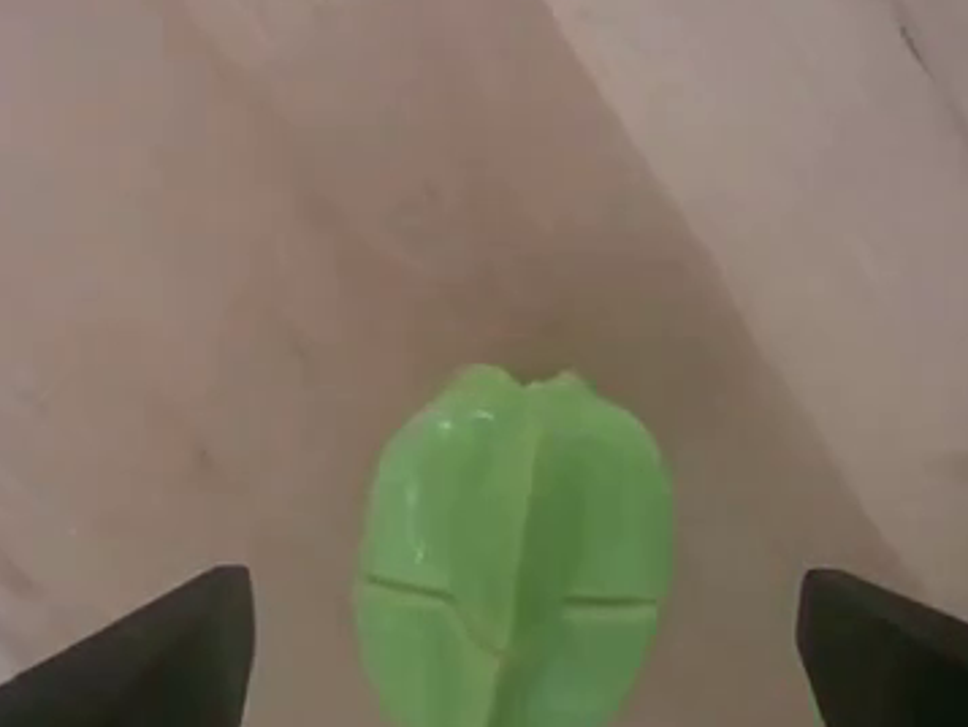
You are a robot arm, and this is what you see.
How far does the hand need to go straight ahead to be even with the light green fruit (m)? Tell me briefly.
Looks like 0.020 m.
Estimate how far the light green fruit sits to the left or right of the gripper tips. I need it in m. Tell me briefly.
Should be 0.003 m to the left.
